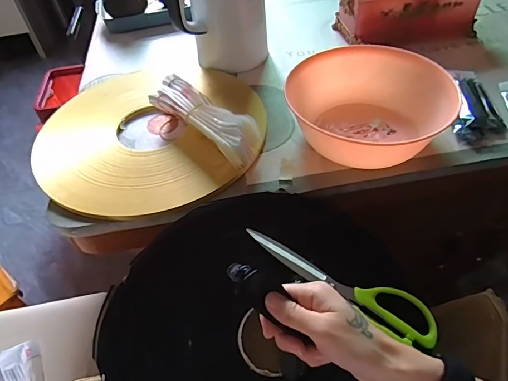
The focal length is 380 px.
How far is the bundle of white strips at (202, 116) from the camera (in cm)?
59.8
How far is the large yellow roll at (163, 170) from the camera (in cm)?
64.4
